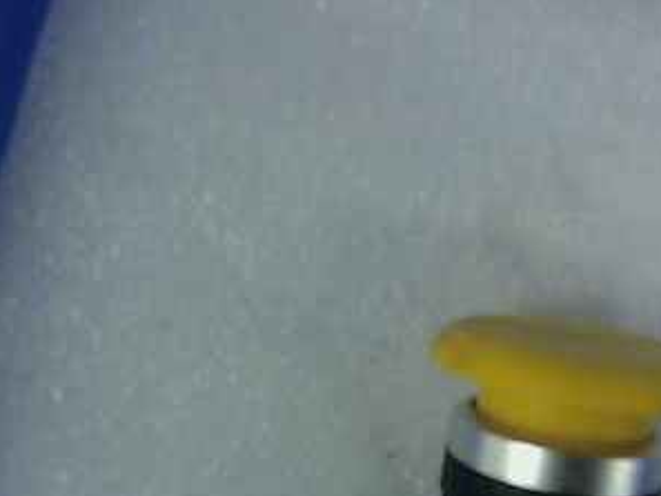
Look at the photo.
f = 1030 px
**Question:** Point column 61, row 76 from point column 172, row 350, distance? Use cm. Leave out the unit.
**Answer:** 4.4

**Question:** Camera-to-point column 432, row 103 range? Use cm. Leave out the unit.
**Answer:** 15.4

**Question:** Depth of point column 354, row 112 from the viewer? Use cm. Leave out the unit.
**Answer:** 15.4

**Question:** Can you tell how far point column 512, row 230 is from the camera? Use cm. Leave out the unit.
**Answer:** 15.5

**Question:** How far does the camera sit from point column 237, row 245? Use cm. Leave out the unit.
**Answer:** 15.7

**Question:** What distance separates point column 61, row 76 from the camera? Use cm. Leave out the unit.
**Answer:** 15.6

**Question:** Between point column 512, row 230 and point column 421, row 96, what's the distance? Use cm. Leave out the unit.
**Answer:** 2.4

